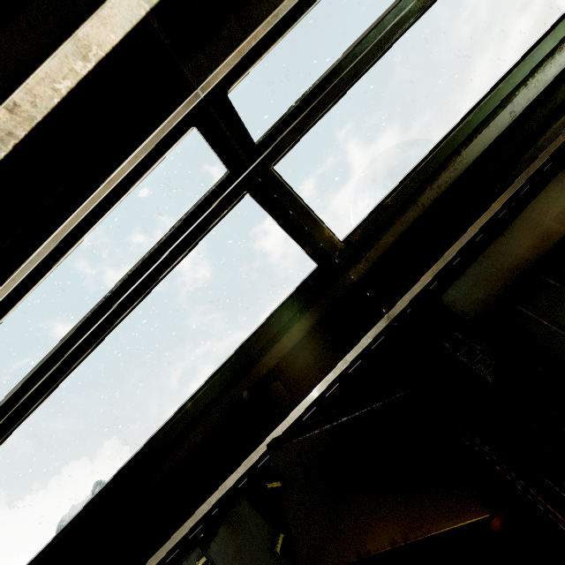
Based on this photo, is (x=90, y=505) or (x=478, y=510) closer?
(x=478, y=510)

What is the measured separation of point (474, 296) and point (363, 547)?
4.78 feet

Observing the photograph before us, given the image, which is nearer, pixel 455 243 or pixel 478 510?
pixel 478 510

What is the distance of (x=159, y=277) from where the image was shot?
154 centimetres

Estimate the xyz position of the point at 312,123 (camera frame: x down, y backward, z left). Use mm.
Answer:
(-876, -1553, -163)

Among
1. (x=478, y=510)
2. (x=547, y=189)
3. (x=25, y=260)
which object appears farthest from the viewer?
(x=547, y=189)

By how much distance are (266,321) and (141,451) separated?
1.05 meters

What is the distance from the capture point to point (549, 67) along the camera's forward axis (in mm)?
1722

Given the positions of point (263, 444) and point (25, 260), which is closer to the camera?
point (25, 260)

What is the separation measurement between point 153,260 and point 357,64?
5.07ft

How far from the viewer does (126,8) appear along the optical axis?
91cm

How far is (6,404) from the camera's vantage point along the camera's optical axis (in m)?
1.47

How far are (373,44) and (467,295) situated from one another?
1.52 metres

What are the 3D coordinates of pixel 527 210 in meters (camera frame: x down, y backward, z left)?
(-0.45, -1.75, -1.52)

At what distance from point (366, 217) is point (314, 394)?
1.13 meters

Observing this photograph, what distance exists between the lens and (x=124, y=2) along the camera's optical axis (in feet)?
2.94

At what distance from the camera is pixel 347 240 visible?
65.7 inches

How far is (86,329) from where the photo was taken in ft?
4.92

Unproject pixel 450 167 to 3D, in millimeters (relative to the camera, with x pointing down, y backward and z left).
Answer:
(-697, -1708, -1017)

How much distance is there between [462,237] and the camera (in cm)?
178

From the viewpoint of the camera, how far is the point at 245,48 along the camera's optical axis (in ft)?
3.87

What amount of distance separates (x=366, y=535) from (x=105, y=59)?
229cm

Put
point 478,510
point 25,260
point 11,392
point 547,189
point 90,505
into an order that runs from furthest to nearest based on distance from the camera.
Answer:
point 547,189, point 90,505, point 11,392, point 478,510, point 25,260
